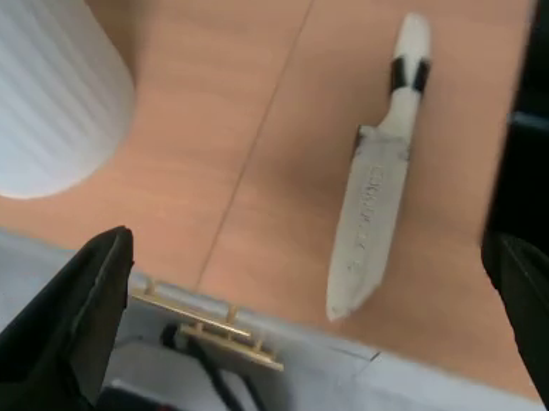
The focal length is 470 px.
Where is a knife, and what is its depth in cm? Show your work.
Position in the image: (375, 184)
Edges: (352, 162), (405, 173)
Apparent span = √((405 - 352)² + (173 - 162)²) = 54 px
Real span ≈ 4.3 cm
Distance from the camera = focal length × real span / apparent span = 470 × 4.3 / 54 = 37.4 cm
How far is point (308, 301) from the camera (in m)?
0.356
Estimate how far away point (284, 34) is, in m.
0.442
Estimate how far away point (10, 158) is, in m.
0.334
